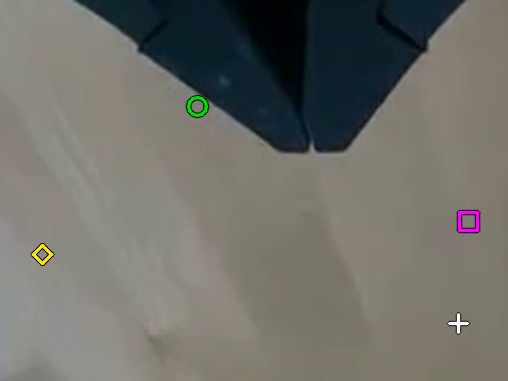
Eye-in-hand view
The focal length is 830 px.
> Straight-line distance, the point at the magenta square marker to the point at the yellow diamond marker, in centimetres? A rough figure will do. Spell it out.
sixteen centimetres
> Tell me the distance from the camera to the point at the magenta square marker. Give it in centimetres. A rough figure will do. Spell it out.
twenty-nine centimetres
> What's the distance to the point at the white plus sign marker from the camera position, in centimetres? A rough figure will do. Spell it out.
thirty-one centimetres
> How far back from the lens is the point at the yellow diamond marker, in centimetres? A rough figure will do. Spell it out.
thirty-two centimetres
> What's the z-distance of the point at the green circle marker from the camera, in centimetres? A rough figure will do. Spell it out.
twenty-eight centimetres
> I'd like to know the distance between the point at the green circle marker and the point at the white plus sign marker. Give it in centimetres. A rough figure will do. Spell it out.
thirteen centimetres
